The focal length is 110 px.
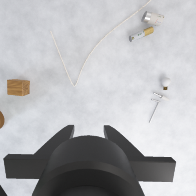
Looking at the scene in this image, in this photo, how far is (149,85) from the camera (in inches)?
14.77

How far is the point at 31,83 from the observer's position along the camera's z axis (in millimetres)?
328

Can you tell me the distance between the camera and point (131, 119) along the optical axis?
1.292 feet

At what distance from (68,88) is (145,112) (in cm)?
27.7

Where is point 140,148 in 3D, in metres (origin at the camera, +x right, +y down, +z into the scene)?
(0.156, 0.189, 0.423)

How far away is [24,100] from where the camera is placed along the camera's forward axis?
33.6 cm

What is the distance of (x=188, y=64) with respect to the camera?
376mm

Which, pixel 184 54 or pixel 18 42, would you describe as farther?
pixel 184 54

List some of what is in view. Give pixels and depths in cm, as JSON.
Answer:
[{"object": "bulb", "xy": [166, 83], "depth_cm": 35.6}, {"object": "battery", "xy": [141, 33], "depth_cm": 32.1}, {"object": "plug", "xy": [162, 96], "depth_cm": 37.6}, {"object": "block", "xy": [18, 87], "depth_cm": 28.6}, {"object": "hex key", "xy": [155, 109], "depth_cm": 39.1}]

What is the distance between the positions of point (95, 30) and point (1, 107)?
1.277 feet

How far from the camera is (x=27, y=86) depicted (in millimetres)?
313

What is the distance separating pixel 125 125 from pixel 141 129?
0.065 m

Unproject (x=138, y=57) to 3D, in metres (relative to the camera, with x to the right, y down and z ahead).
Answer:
(0.124, -0.127, 0.352)

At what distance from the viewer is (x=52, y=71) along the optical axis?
328mm

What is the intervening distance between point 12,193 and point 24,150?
209mm

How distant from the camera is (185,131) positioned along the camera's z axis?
428 mm
